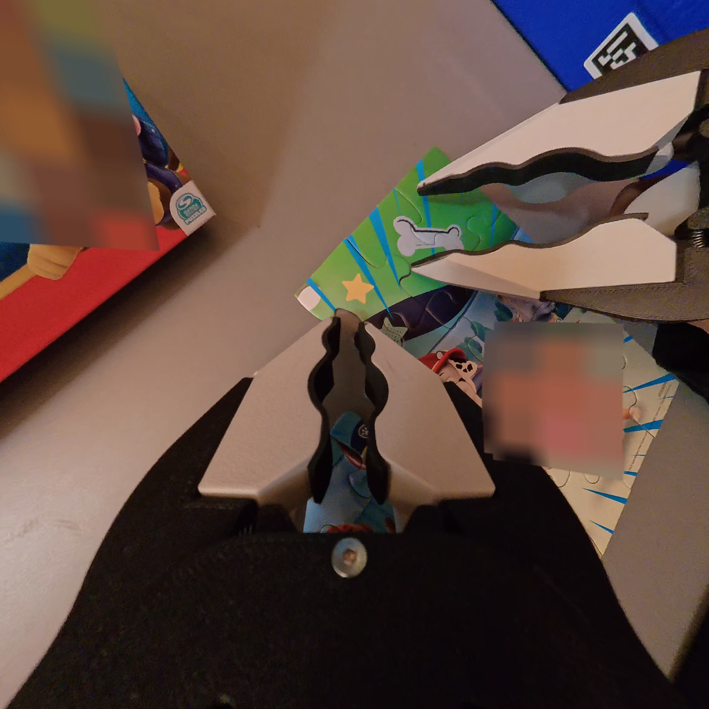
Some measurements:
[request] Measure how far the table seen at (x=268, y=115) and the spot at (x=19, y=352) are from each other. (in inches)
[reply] 6.2 inches
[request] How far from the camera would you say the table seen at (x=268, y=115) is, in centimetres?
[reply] 16.2 centimetres
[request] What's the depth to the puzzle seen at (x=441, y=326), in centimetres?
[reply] 17.1 centimetres
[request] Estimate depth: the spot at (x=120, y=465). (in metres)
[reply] 0.126 metres
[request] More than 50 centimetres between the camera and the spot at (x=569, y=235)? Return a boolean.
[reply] false
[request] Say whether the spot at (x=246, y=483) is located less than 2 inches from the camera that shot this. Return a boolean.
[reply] false
